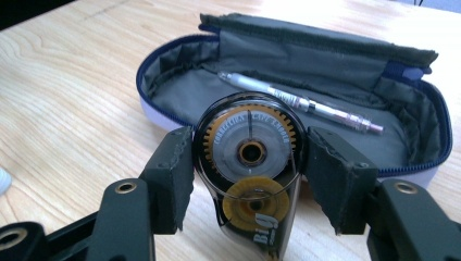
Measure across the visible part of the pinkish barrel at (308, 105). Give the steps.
Physical span: about 14.9 cm
Edge pixels: (220, 73), (382, 132)
Span in pixels = sqrt((382 - 220)^2 + (132 - 73)^2) = 172 px
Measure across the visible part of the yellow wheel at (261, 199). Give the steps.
Physical span: about 2.6 cm
Edge pixels: (224, 212), (285, 192)
Span in pixels = sqrt((285 - 224)^2 + (212 - 192)^2) = 64 px
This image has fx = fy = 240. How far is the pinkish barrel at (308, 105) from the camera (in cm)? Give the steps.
Depth = focal length * physical span / span in pixels = 240 * 14.9 / 172 = 20.8 cm
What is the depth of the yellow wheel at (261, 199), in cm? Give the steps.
Depth = focal length * physical span / span in pixels = 240 * 2.6 / 64 = 9.8 cm
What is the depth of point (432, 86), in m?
0.168
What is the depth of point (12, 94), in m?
0.245
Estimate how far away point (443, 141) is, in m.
0.136
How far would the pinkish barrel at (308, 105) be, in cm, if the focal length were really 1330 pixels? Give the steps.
Depth = focal length * physical span / span in pixels = 1330 * 14.9 / 172 = 115.2 cm
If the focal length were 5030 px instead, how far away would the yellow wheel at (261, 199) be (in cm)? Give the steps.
Depth = focal length * physical span / span in pixels = 5030 * 2.6 / 64 = 204.3 cm
